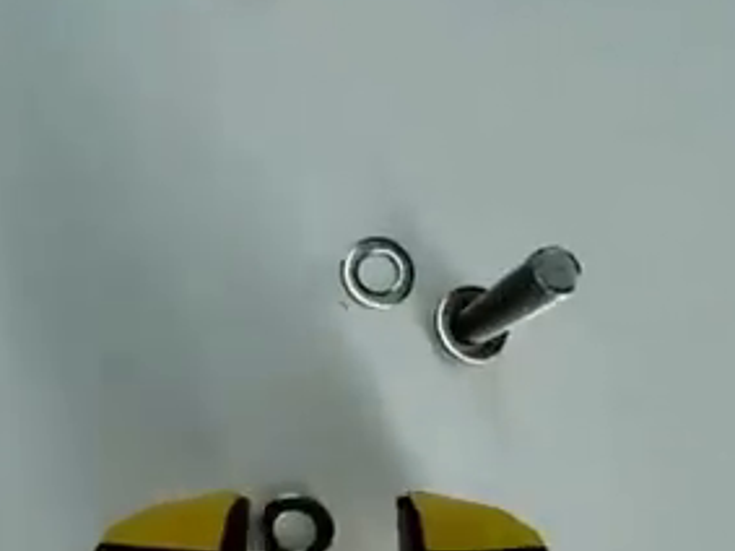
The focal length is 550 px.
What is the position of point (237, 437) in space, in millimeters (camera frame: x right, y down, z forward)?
(-33, 42, 135)

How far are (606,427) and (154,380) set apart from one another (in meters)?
0.13

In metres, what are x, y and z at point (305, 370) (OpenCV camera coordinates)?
(-0.016, 0.025, 0.142)

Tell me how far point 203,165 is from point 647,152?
149 mm

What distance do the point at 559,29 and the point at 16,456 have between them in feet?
0.76

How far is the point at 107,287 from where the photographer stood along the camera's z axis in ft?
0.47

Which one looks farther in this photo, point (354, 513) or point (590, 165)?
point (590, 165)

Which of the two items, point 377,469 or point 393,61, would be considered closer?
point 377,469

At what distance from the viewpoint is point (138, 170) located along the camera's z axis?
0.15 metres

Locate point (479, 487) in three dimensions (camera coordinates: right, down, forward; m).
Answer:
(0.031, 0.056, 0.138)

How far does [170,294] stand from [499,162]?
0.344ft

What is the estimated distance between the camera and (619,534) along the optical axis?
0.14m

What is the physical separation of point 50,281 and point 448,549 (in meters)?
0.13

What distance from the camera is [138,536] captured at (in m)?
0.09

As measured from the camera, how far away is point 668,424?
0.15m

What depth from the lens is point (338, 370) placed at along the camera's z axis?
14.2 cm

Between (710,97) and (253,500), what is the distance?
21.9 cm

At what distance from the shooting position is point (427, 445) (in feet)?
0.46

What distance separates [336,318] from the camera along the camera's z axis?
0.479 feet

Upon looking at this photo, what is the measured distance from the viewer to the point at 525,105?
0.560 feet
